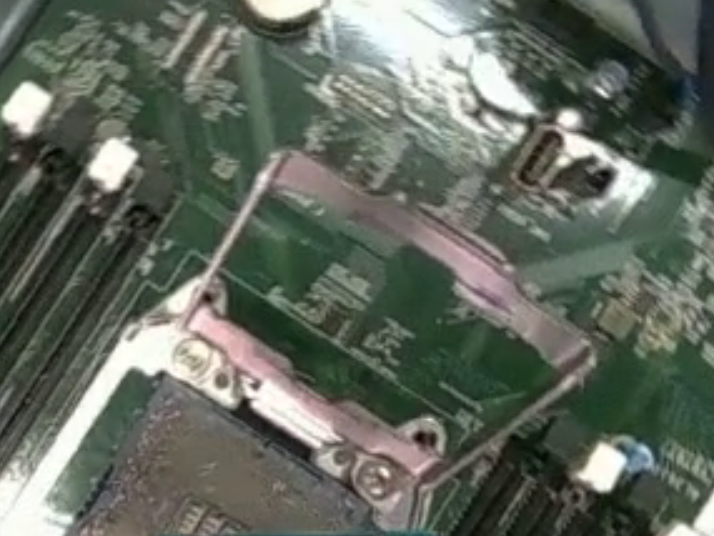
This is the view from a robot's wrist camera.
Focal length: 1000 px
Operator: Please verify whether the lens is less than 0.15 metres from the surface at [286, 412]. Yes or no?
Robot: no
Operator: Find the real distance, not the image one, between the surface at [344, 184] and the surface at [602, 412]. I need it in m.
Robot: roughly 0.075 metres
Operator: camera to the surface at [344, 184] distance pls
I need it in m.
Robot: Approximately 0.217 metres.
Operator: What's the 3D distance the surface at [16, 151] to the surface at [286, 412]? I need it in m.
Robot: It's about 0.078 metres.
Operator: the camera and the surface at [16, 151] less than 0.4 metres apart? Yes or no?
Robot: yes
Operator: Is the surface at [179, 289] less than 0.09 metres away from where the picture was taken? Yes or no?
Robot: no
